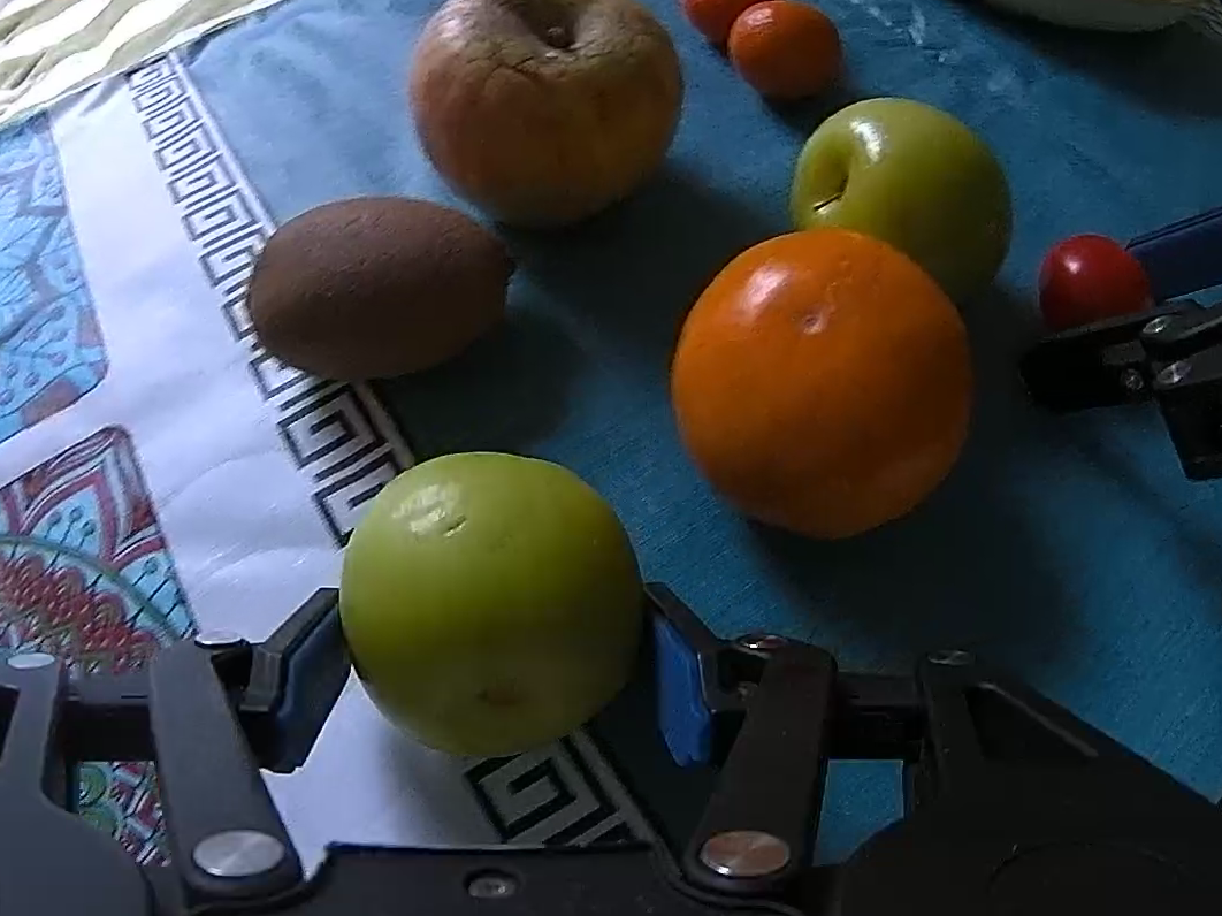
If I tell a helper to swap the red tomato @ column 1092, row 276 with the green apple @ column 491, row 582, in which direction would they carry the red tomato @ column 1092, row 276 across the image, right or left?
left
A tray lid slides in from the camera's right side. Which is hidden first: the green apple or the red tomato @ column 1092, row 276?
the red tomato
